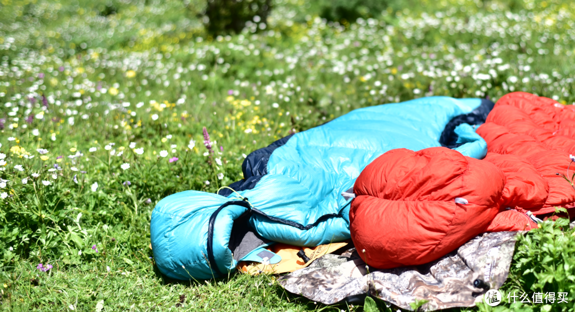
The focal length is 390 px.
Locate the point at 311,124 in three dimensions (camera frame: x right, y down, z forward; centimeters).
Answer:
(25, -33, 407)

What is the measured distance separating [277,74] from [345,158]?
2.87 meters

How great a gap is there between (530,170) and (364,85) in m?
2.80

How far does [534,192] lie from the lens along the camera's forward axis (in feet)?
7.11

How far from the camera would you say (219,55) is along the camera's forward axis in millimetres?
5922

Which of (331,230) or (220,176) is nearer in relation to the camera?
(331,230)

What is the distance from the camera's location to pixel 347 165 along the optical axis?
2.78 m

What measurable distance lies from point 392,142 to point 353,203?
828 millimetres

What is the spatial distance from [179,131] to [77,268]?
1.85 m

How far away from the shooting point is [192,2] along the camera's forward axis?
9711 millimetres

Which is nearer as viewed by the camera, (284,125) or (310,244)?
(310,244)

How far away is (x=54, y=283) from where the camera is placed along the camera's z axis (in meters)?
2.41

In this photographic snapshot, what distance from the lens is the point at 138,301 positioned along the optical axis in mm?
2324

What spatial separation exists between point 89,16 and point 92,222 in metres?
10.4

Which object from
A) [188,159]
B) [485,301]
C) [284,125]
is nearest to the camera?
[485,301]

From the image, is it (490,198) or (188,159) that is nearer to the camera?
(490,198)

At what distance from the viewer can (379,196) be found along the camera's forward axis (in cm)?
217

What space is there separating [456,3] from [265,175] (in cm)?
763

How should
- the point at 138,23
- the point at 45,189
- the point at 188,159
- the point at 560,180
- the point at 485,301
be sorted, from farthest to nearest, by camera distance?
the point at 138,23
the point at 188,159
the point at 45,189
the point at 560,180
the point at 485,301

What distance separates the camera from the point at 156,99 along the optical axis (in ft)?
15.6

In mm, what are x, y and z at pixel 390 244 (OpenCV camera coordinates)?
(532, 457, 2023)

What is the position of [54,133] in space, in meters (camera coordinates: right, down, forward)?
(-2.13, -0.21, 3.57)

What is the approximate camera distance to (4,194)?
252 centimetres
